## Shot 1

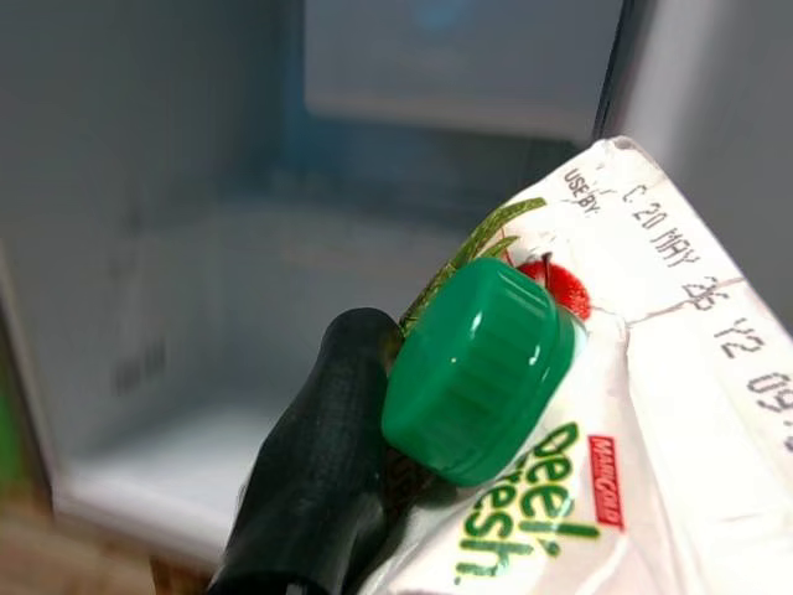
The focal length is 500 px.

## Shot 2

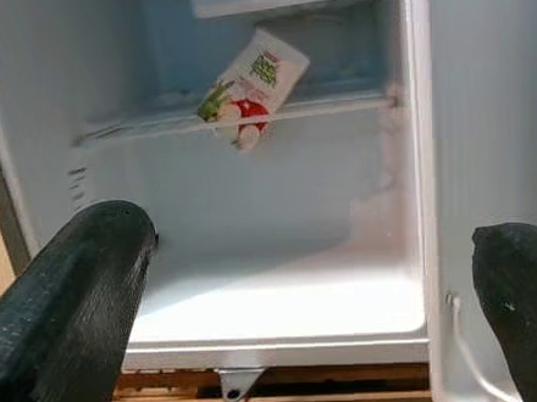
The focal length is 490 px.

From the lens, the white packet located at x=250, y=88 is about 21.1in away.
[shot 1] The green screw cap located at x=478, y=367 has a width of 0.9in.
